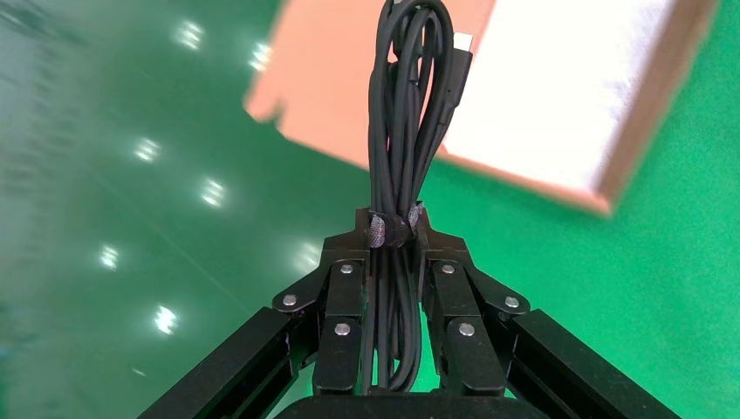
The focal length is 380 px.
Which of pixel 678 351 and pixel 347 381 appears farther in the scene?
pixel 678 351

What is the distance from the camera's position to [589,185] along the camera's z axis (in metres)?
0.322

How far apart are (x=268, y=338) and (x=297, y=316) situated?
1.2 cm

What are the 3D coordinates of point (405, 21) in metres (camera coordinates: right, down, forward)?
(0.013, -0.072, 0.141)

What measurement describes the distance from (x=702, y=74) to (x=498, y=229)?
19.2cm

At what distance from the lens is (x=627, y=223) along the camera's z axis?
0.307 metres

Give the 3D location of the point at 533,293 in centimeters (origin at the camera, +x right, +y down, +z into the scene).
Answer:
(14.7, 7.2, 34.1)

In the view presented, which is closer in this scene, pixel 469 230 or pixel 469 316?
pixel 469 316

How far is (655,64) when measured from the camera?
30.0cm

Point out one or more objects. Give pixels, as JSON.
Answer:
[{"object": "data cable", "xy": [407, 113]}]

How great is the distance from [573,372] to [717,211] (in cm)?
29.1

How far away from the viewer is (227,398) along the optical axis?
80 millimetres

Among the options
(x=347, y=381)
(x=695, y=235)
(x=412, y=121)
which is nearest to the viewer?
(x=347, y=381)

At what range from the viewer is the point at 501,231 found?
1.171 ft

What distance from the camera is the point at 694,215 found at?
0.286 meters

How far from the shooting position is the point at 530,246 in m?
0.344

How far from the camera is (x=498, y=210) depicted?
1.177 feet

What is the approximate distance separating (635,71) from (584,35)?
5.3 centimetres
